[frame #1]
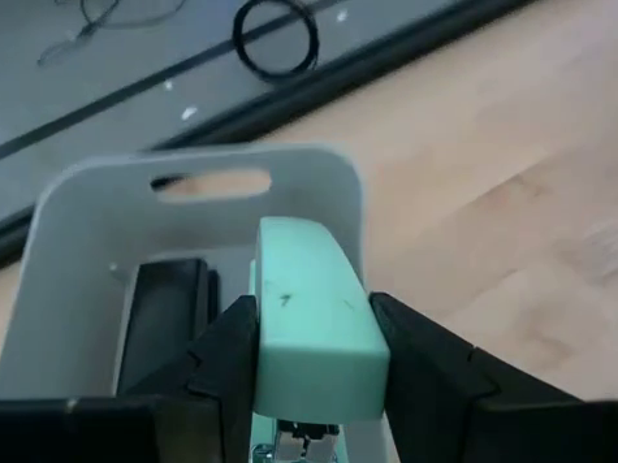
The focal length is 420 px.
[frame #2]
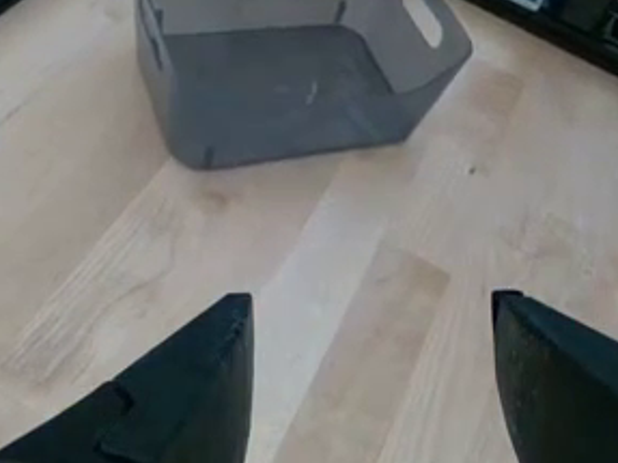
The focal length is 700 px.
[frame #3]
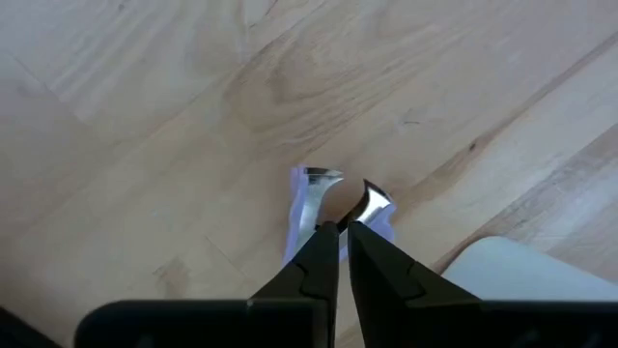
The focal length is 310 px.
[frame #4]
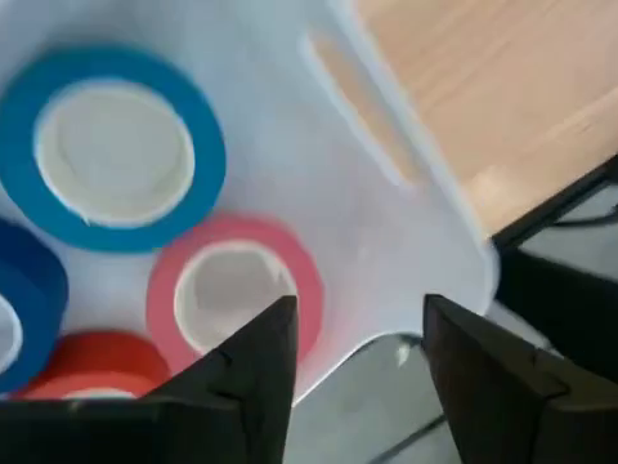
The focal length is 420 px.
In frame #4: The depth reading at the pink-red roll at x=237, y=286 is 18.1 centimetres.
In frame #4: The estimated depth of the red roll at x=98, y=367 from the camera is 15.0 centimetres.
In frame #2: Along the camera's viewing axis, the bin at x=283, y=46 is 51.6 centimetres out.
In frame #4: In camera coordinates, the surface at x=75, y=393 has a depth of 14.7 centimetres.
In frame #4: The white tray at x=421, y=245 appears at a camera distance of 21.8 centimetres.
